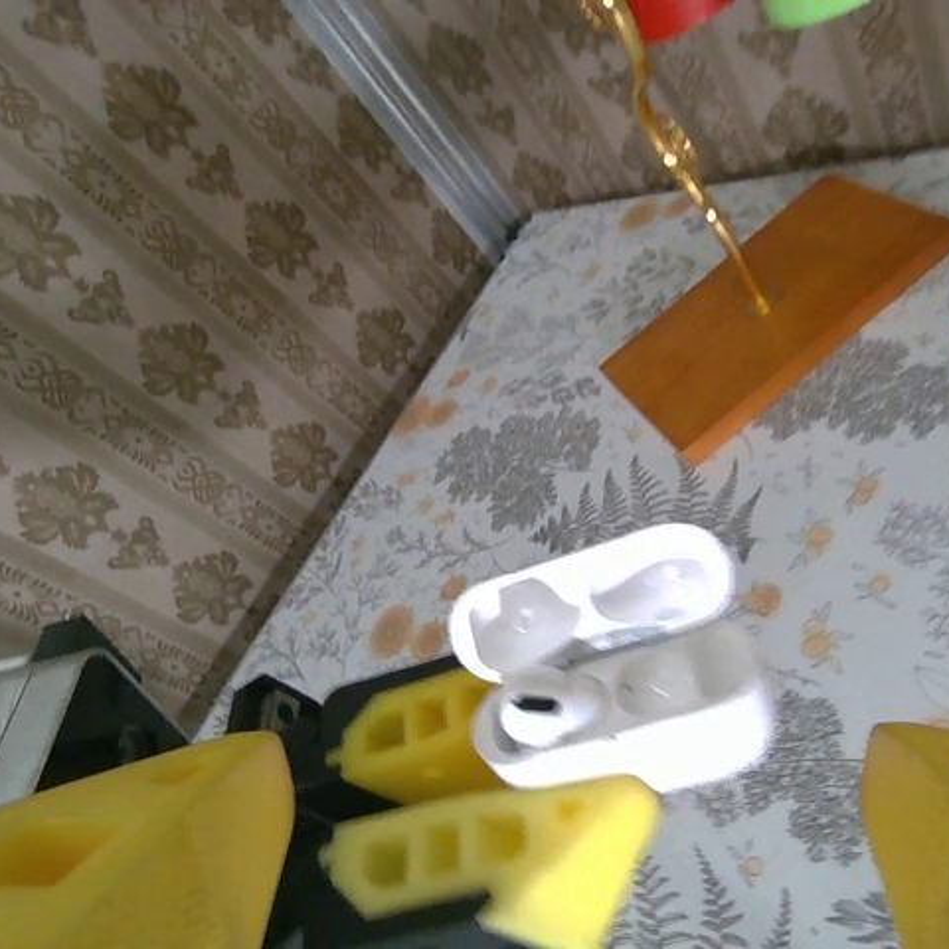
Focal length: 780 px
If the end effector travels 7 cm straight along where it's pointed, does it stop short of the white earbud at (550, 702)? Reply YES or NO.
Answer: NO
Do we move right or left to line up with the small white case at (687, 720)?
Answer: right
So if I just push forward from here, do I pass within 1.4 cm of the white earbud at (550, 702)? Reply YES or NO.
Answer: NO
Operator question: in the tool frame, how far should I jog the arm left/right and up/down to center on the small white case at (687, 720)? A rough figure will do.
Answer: 2 cm right and 3 cm down
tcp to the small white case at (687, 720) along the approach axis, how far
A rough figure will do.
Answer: 4 cm
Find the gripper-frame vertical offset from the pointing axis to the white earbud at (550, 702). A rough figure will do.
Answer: 3 cm down
